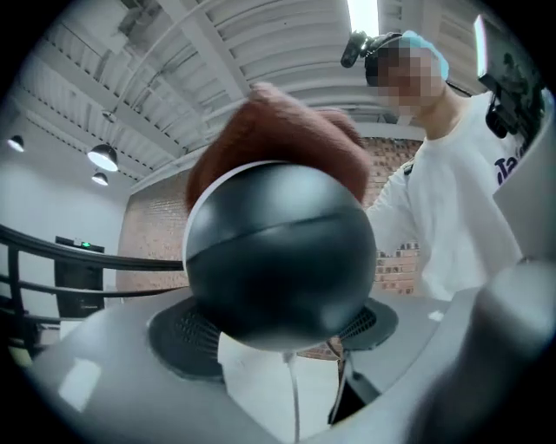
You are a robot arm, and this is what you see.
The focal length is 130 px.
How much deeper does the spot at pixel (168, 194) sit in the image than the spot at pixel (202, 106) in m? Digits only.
0.7

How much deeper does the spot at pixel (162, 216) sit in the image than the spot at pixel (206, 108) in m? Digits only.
0.5

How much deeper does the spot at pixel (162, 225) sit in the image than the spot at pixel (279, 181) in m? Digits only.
1.8

